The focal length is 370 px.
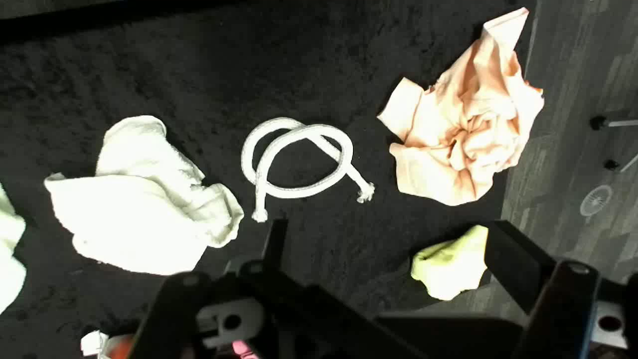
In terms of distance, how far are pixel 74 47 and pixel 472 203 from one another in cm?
57.8

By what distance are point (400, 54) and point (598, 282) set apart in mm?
388

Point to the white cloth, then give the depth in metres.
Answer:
(144, 205), 0.383 metres

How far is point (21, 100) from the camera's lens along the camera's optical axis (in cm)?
35.9

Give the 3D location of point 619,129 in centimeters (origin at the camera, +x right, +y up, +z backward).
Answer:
(139.8, 24.6, -171.8)

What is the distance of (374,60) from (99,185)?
33.4 centimetres

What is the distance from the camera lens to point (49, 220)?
0.42 metres

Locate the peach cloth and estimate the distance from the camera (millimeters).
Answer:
[464,135], 479 millimeters

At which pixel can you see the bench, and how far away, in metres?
(319, 64), 0.428 metres

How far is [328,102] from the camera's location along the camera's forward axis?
0.46 m

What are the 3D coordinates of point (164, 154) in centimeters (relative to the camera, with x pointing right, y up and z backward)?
(-16.6, 2.9, -38.9)

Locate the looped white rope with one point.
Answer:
[299,193]

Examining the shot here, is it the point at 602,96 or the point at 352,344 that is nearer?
the point at 352,344

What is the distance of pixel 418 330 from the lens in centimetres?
9.0

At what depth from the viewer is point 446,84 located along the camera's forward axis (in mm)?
470

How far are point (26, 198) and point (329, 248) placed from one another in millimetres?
386

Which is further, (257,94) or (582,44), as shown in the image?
(582,44)

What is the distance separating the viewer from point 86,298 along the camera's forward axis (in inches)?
19.16

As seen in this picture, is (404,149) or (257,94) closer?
(257,94)

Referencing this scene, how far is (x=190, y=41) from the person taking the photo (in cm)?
37.9

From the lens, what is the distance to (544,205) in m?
1.85
